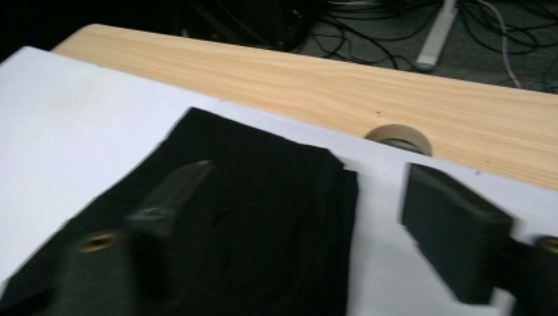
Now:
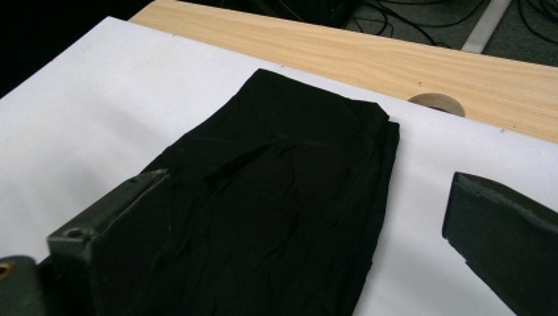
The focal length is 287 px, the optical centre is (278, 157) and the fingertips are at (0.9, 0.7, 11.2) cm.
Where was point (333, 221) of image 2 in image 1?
out of view
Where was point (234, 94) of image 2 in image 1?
[161, 139]
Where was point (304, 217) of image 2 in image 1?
out of view
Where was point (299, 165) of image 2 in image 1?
[236, 237]
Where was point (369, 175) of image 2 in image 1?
[324, 250]
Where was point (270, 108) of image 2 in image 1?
[203, 157]
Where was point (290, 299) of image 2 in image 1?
out of view
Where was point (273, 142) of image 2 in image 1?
[204, 206]
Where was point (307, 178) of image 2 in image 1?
[245, 257]
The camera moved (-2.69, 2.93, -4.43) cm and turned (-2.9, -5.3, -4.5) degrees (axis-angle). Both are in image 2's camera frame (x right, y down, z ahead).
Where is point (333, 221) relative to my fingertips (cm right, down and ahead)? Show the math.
In image 1: out of view, so can't triangulate
Depth by eye ≈ 17.6 cm
Right of the camera = (x − centre x) × depth ÷ focal length = (333 − 278) × 17.6 ÷ 287 = 3.4 cm
Down from the camera = (y − centre y) × depth ÷ focal length = (221 − 157) × 17.6 ÷ 287 = 3.9 cm
Offset = (right, down, depth) − fingertips = (3.4, 3.9, 17.6) − (0.9, 0.7, 11.2) = (2.5, 3.2, 6.4) cm
Would closing now pinch that exact spot? no
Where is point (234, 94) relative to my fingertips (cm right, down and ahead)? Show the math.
In image 1: (161, 139)
Lens distortion: small
Corrected for the turn = (161, 139) rotated by (2.9, 5.3, 4.5) degrees = (193, 117)
Disparity in x = 193 − 234 = -41 px
Pixels from centre = 193 − 278 = -85 px
Depth = (focal length × move right − pixels from centre × move ahead) ÷ disparity = (287 × (-2.69) − (-85) × (-4.43)) ÷ (-41) = (-772.03 − 376.55) ÷ (-41) = -1148.58 ÷ (-41) = 28.0 cm
Right of the camera = (x − centre x) × depth ÷ focal length = (234 − 278) × 28.0 ÷ 287 = -4.3 cm
Down from the camera = (y − centre y) × depth ÷ focal length = (94 − 157) × 28.0 ÷ 287 = -6.1 cm
Offset = (right, down, depth) − fingertips = (-4.3, -6.1, 28.0) − (0.9, 0.7, 11.2) = (-5.2, -6.8, 16.8) cm
Would closing now pinch that exact spot? no
